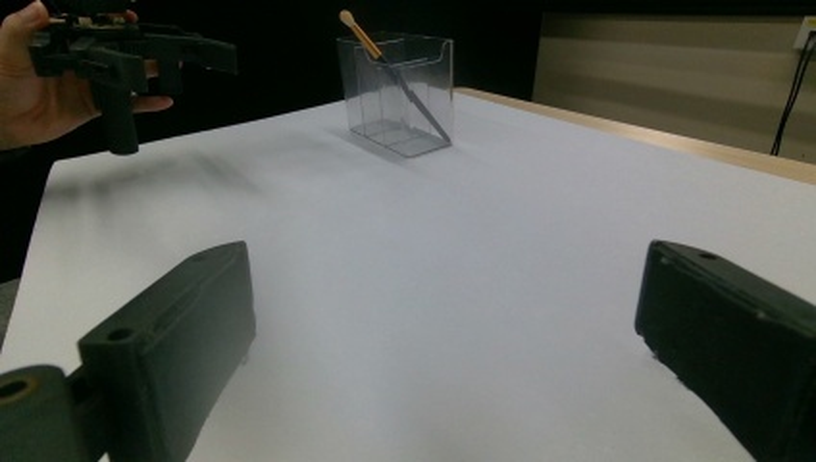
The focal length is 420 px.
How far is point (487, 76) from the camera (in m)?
1.248
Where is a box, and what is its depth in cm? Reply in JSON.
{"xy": [399, 91], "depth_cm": 37.6}
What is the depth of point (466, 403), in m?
0.174
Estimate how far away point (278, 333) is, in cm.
21.8
